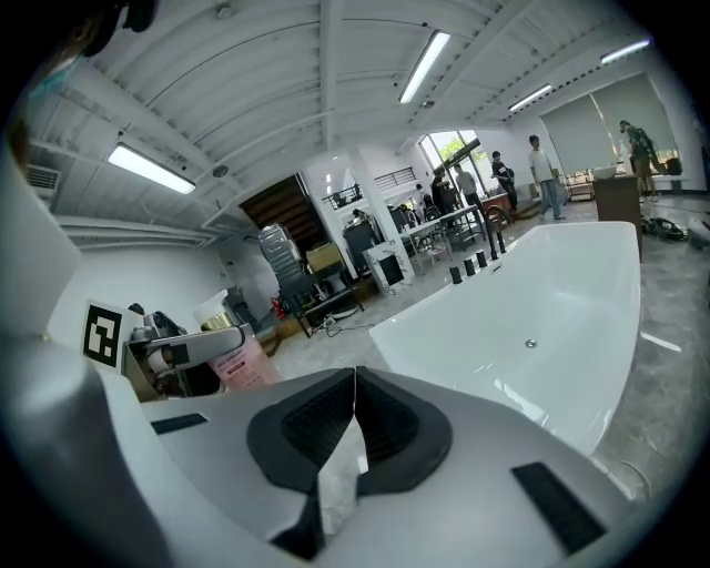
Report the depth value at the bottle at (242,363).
Roughly 0.16 m.

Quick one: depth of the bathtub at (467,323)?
It's 0.66 m away.

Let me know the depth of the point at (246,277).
Its depth is about 4.12 m.

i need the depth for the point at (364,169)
About 2.54 m.

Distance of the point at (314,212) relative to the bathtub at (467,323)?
Estimated: 3.69 m.

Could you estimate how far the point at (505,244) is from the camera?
Close to 2.22 m.

